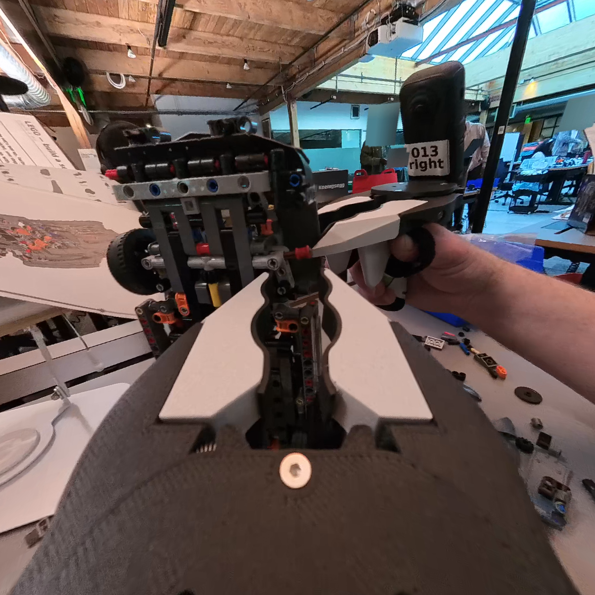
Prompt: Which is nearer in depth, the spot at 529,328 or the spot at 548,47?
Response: spot at 529,328

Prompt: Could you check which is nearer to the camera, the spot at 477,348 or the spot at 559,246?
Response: spot at 477,348

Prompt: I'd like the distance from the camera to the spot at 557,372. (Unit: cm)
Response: 22.1

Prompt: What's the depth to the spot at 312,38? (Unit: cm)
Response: 463.9

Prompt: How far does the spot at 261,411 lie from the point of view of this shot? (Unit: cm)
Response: 7.6

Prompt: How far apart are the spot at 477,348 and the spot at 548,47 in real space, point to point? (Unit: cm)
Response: 778.3

